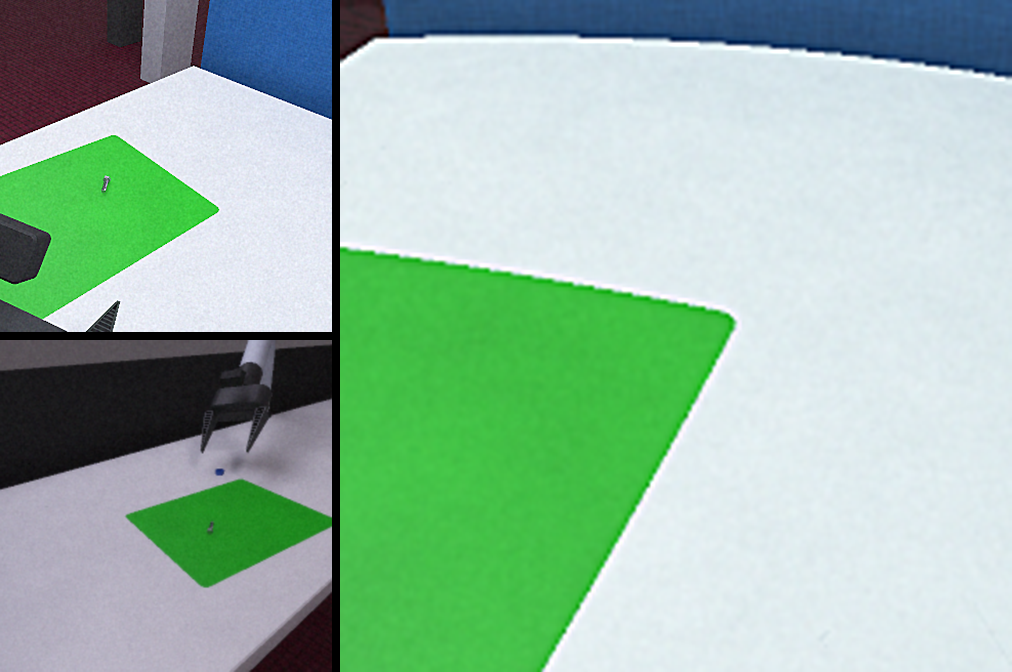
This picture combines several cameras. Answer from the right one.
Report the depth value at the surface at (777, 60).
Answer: Its depth is about 66.9 cm.
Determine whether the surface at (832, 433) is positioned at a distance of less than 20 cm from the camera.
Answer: No
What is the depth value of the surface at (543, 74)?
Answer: That's 63.7 cm.
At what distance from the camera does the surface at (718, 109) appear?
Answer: Around 57.7 cm.
